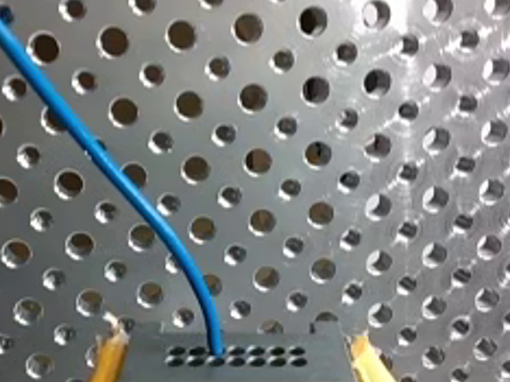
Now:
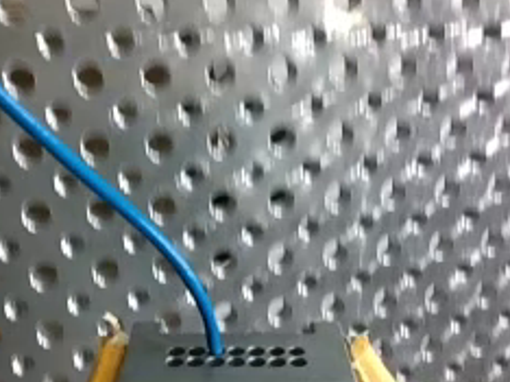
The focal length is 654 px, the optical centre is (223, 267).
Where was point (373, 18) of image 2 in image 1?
out of view
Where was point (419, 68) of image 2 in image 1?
out of view
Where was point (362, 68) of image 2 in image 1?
out of view
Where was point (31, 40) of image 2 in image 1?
out of view
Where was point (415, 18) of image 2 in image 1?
out of view
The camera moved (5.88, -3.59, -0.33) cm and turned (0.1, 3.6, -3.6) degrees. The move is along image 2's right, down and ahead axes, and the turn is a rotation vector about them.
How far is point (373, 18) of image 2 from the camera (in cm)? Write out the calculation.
Same point in image 1: out of view, so can't triangulate
Depth ≈ 20.7 cm
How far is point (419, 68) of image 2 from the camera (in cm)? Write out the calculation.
Same point in image 1: out of view, so can't triangulate
Depth ≈ 21.5 cm
